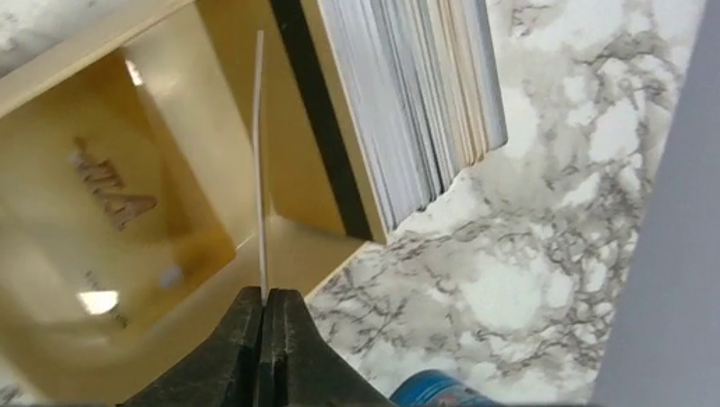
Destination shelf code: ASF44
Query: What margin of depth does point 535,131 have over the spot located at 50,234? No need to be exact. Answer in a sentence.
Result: Point 535,131 is farther by 6 inches.
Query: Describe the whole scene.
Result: A cream, gold-toned container with a shiny amber item inside sits on a grey and white marbled surface, beside a stack of thin layered sheets. Black gripper jaws with a thin, pale strip extending from them reach in from the bottom, near a blue rounded object. A plain grey area fills the right side.
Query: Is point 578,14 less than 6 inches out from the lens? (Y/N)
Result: N
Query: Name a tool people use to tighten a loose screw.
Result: A screwdriver
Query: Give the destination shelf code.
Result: The destination shelf code is ASF44.
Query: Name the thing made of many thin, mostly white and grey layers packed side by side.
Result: A stack of cards or paper sheets
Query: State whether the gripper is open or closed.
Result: The gripper looks closed, with its black jaws together.
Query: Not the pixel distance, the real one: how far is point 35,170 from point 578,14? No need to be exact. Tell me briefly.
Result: approx 11 inches
